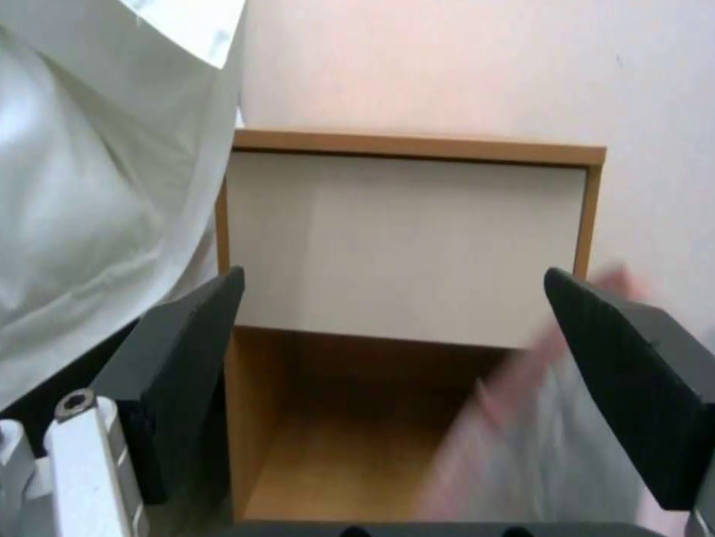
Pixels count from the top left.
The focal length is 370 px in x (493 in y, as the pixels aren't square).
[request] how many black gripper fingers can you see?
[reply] two
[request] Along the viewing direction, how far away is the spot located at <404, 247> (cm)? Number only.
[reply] 39.2
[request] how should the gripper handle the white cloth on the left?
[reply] pinch it gently and don't snag it
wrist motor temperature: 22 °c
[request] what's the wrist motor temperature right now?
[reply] 22 °c
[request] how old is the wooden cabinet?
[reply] can't tell from a photo
